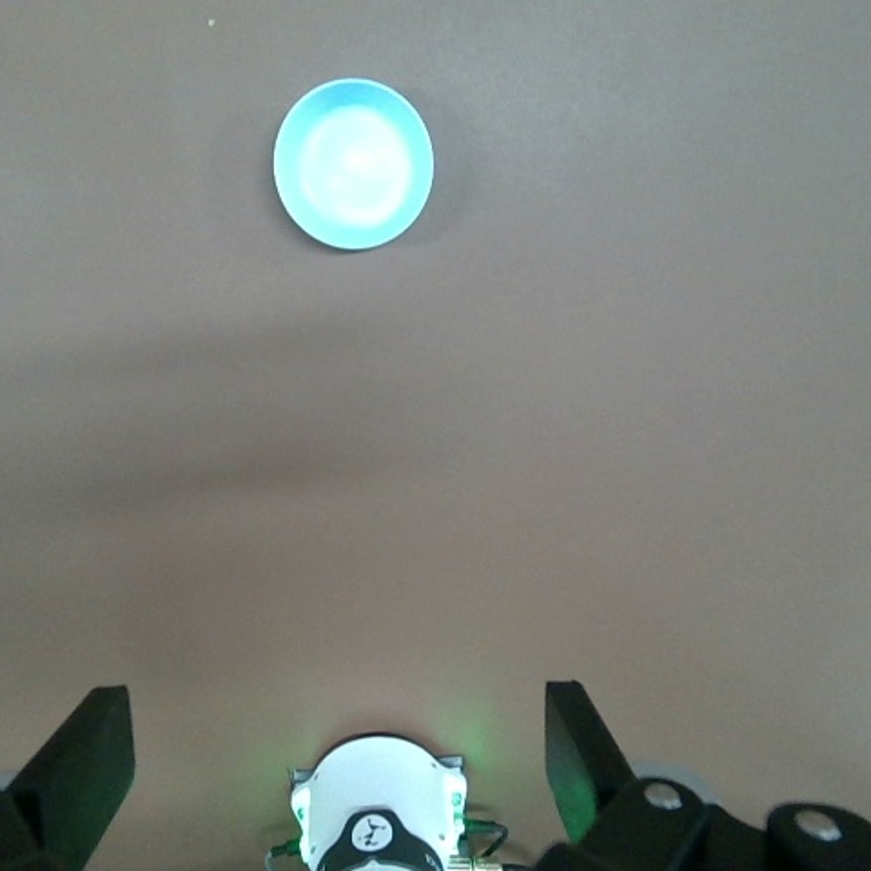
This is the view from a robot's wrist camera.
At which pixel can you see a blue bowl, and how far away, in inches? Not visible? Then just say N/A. (354, 162), 21.9 inches
